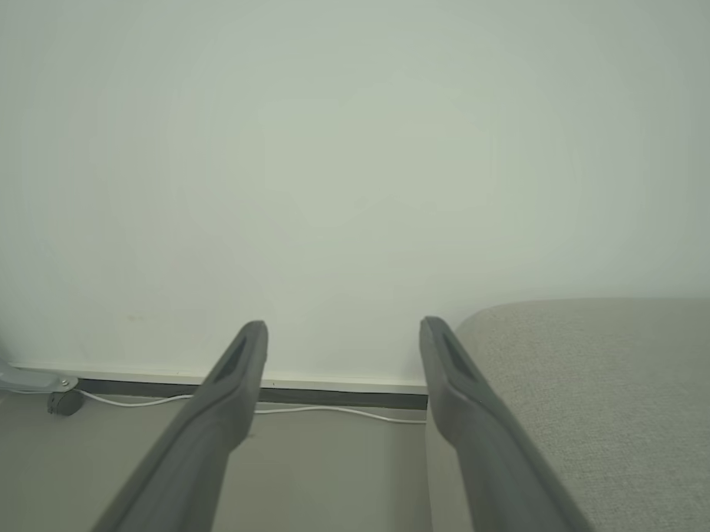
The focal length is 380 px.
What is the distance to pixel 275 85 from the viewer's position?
0.511 metres

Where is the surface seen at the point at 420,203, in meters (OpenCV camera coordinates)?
(0.094, -0.091, 0.570)

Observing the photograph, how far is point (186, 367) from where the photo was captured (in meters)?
0.771

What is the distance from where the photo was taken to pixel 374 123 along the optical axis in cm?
52.5

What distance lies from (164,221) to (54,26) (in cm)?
28.9

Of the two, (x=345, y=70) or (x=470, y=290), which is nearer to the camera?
(x=345, y=70)

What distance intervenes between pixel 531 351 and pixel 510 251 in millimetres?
247

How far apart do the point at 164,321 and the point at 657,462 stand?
0.746 meters

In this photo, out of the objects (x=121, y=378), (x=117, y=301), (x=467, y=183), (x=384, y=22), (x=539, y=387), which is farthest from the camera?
(x=121, y=378)

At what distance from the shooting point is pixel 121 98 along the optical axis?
0.531 meters

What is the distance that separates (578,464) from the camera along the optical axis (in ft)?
0.857

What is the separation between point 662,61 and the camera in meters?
0.464

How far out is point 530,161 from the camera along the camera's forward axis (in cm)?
53.0

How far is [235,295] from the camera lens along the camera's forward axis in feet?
2.217

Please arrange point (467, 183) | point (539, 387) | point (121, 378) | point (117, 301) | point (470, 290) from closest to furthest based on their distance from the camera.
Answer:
point (539, 387) < point (467, 183) < point (470, 290) < point (117, 301) < point (121, 378)

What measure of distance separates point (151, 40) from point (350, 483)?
0.721m

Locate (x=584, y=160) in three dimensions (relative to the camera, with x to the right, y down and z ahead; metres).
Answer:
(0.304, -0.140, 0.524)

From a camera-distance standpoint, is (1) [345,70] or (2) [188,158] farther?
(2) [188,158]

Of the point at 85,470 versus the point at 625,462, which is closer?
the point at 625,462

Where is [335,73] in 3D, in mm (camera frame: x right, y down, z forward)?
(-26, -245, 500)

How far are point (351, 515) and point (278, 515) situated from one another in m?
0.116

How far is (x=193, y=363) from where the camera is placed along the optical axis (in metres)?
0.766

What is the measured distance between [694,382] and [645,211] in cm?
32.4
